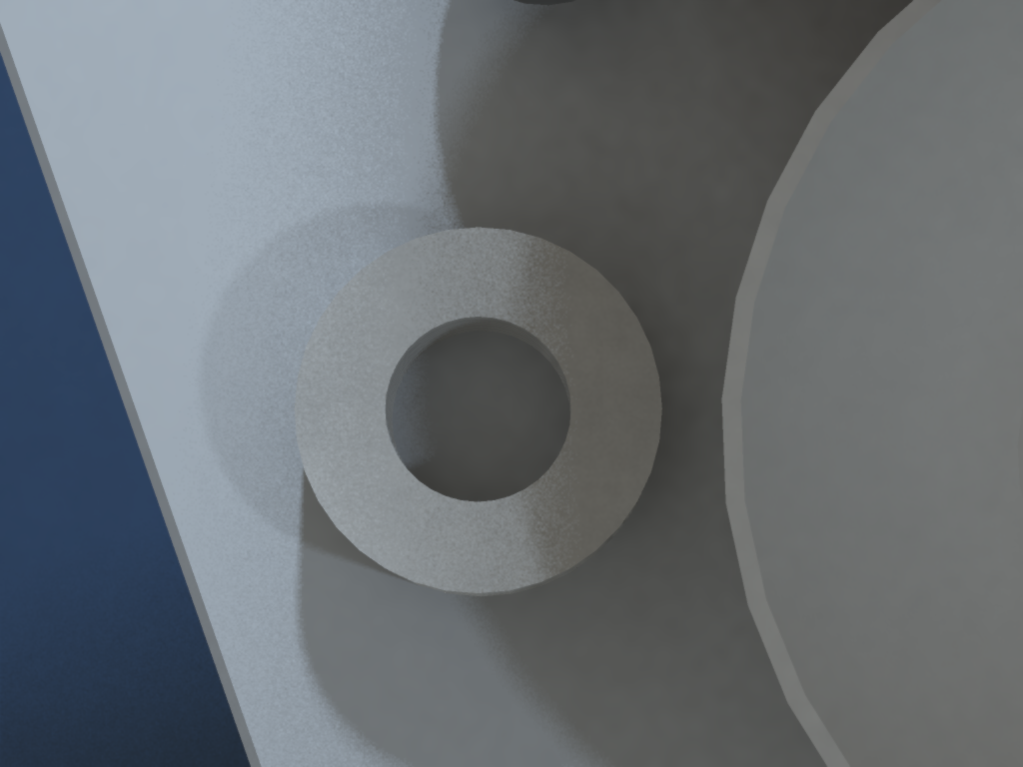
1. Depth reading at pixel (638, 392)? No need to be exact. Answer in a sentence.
Looking through the camera, pixel (638, 392) is about 455 mm away.
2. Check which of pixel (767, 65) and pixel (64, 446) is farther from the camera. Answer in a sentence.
Between pixel (767, 65) and pixel (64, 446), the one lying at greater depth is pixel (64, 446).
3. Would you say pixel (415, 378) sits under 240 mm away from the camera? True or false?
False.
